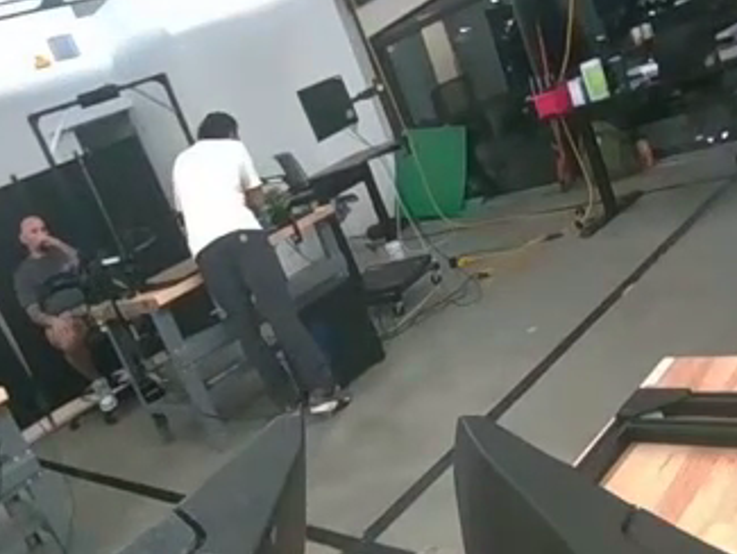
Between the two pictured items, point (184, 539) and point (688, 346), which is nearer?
point (184, 539)

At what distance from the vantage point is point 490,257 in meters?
5.007

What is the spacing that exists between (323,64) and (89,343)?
249.3 cm

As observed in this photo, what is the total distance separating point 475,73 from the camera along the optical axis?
17.640 ft

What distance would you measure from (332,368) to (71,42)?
2638 mm

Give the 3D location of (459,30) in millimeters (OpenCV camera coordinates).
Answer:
(626, -1723, 5338)

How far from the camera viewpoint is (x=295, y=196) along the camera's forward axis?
4.250 meters

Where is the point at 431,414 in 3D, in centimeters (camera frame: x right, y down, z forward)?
(26.4, 58.3, 310.7)

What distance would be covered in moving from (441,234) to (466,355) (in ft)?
8.290

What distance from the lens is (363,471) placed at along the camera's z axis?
283.4 cm

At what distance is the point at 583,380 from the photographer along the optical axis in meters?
2.882

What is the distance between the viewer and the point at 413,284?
4.883 meters

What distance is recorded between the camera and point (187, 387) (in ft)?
11.782

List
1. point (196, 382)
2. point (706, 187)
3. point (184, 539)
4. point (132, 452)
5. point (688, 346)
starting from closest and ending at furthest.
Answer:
point (184, 539), point (688, 346), point (196, 382), point (132, 452), point (706, 187)

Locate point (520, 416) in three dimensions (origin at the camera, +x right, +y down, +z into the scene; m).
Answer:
(0.569, 0.530, 2.793)

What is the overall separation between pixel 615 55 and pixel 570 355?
2188mm

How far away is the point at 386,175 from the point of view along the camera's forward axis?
17.411 ft

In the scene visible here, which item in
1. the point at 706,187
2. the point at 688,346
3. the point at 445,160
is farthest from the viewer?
the point at 445,160

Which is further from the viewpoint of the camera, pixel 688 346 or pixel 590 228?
pixel 590 228

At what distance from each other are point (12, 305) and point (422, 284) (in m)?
2.579

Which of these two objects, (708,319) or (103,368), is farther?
(103,368)

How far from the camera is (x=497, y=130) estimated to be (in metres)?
5.452

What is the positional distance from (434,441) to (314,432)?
0.745 m
